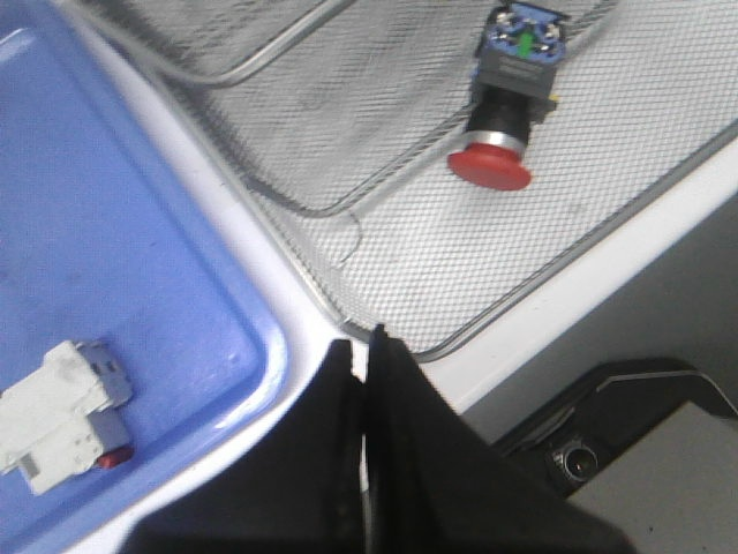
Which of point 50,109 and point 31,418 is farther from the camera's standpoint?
point 50,109

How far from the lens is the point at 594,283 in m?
0.341

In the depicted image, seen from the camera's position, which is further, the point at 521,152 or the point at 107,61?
the point at 107,61

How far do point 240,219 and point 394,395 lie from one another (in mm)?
285

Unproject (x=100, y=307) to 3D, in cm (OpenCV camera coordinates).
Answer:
(-16.6, 3.5, 35.1)

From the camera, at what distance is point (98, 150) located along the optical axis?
36.7cm

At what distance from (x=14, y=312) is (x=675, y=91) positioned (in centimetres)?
43.3

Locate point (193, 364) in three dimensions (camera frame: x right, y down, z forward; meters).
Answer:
(-0.108, 0.068, 0.345)

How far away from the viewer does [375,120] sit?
1.195ft

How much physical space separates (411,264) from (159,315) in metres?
0.158

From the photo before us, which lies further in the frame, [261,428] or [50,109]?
[50,109]

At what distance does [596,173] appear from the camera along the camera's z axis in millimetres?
351

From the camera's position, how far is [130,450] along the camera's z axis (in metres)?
0.333

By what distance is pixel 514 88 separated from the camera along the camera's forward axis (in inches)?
9.57

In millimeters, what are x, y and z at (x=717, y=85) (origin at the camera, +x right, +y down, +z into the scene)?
(216, -103, 355)

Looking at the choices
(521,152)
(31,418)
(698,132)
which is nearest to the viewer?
(521,152)

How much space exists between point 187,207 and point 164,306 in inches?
2.59

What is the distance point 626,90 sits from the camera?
35.8cm

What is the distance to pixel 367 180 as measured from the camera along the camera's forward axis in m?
0.361

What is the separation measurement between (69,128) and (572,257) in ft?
1.081

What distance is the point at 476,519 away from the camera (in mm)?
61

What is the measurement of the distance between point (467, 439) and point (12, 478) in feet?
1.183

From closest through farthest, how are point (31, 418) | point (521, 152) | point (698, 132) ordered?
1. point (521, 152)
2. point (31, 418)
3. point (698, 132)
